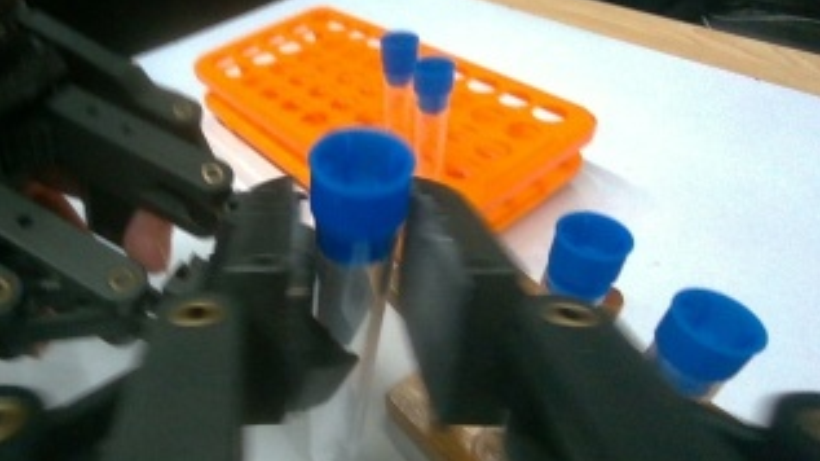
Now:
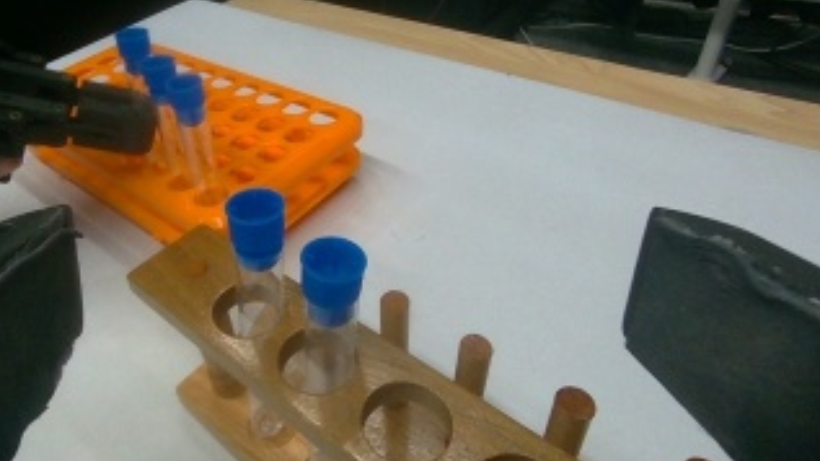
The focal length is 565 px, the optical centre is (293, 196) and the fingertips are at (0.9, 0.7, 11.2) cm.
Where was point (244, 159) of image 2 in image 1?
[458, 152]
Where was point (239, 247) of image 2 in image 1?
[567, 279]
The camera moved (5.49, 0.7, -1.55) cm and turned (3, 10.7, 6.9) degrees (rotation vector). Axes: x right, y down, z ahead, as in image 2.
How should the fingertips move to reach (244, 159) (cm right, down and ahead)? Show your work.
Match in image 1: (458, 152)
Lens distortion: small
Without the rotation = (458, 152) rotated by (-3, -10.7, -6.9) degrees = (344, 170)
Parallax in x = 344 − 244 = 100 px
Pixels from centre = 344 − 293 = 51 px
Depth = (focal length × move right − pixels from centre × move ahead) / parallax = (565 × 5.49 − 51 × (-1.55)) / 100 = (3101.85 − (-79.05)) / 100 = 3180.9 / 100 = 31.8 cm
Right of the camera = (x − centre x) × depth / focal length = (244 − 293) × 31.8 / 565 = -2.8 cm
Down from the camera = (y − centre y) × depth / focal length = (159 − 196) × 31.8 / 565 = -2.1 cm
Offset = (right, down, depth) − fingertips = (-2.8, -2.1, 31.8) − (0.9, 0.7, 11.2) = (-3.7, -2.8, 20.6) cm
Between the fingers? no
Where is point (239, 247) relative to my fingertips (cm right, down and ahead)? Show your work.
Match in image 1: (567, 279)
Lens distortion: small
Without the rotation = (567, 279) rotated by (-3, -10.7, -6.9) degrees = (457, 277)
Parallax in x = 457 − 239 = 218 px
Pixels from centre = 457 − 293 = 164 px
Depth = (focal length × move right − pixels from centre × move ahead) / parallax = (565 × 5.49 − 164 × (-1.55)) / 218 = (3101.85 − (-254.2)) / 218 = 3356.05 / 218 = 15.4 cm
Right of the camera = (x − centre x) × depth / focal length = (239 − 293) × 15.4 / 565 = -1.5 cm
Down from the camera = (y − centre y) × depth / focal length = (247 − 196) × 15.4 / 565 = 1.4 cm
Offset = (right, down, depth) − fingertips = (-1.5, 1.4, 15.4) − (0.9, 0.7, 11.2) = (-2.4, 0.7, 4.2) cm
Between the fingers? no
